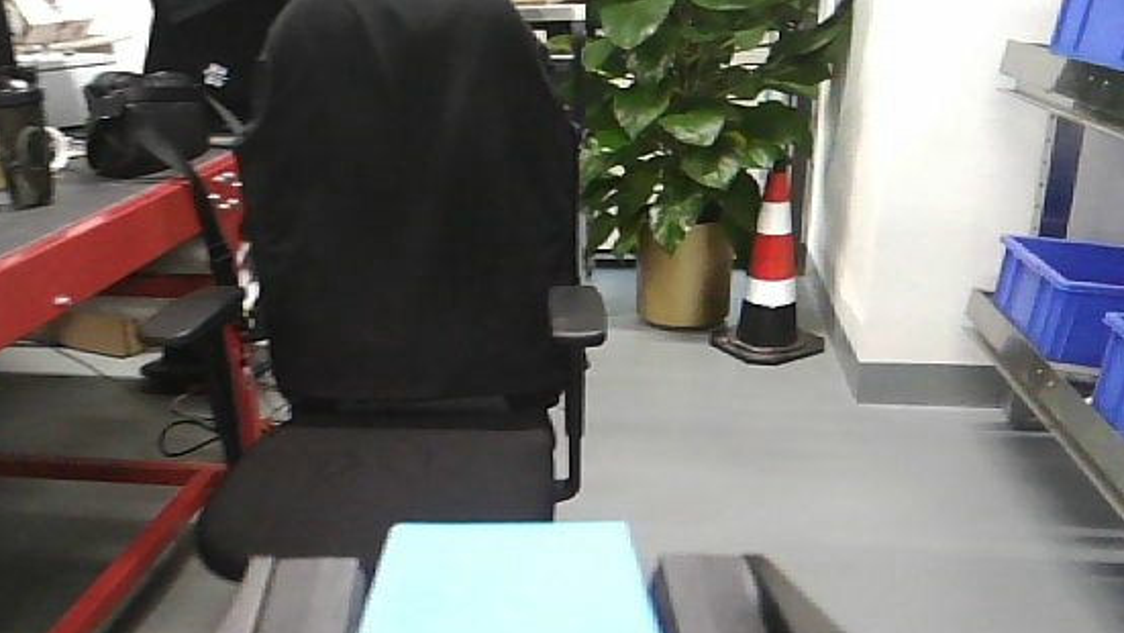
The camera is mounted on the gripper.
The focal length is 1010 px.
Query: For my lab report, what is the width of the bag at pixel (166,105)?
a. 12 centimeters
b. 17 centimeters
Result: b
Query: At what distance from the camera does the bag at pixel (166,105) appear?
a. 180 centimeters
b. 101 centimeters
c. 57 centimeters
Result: a
